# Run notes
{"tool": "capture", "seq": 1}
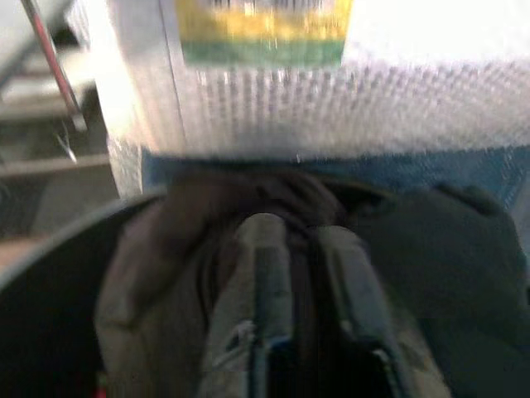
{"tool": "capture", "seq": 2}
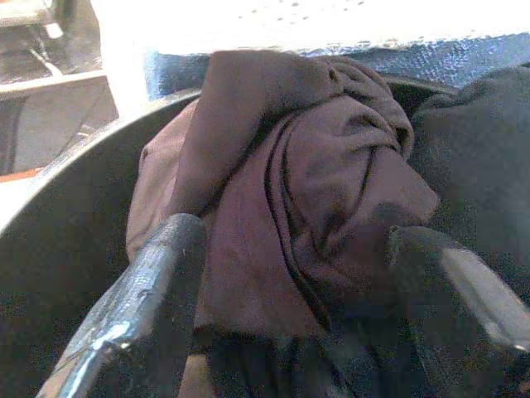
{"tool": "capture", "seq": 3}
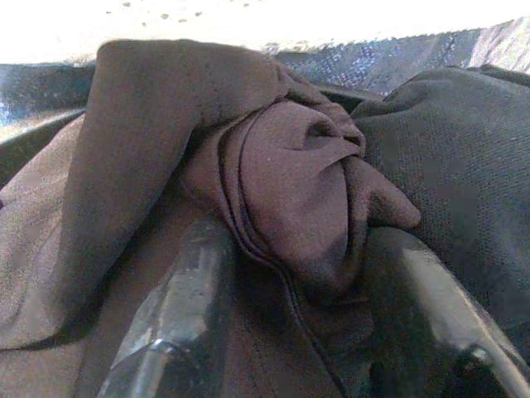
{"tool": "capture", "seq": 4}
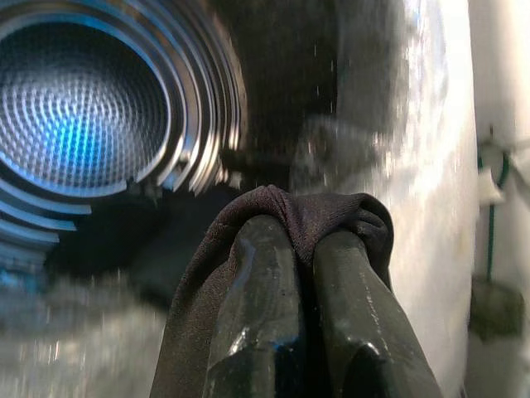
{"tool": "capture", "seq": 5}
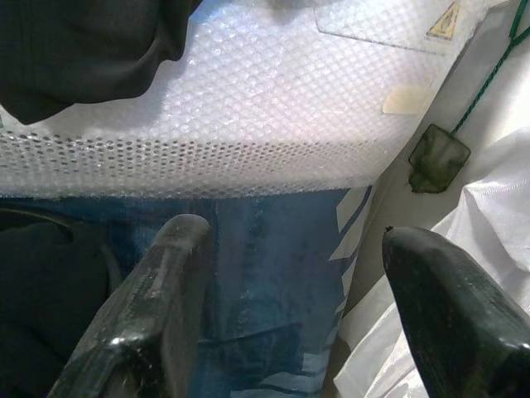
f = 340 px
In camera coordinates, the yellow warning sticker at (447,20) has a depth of 326 mm.
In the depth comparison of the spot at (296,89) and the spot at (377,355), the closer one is the spot at (296,89).
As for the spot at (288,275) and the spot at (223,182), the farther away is the spot at (288,275).
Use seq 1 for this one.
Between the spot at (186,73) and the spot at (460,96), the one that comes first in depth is the spot at (186,73).
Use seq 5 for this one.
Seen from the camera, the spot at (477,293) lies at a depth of 63 mm.
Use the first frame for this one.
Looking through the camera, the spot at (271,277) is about 63 mm away.
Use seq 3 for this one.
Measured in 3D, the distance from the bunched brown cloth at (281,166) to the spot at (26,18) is 99 mm.
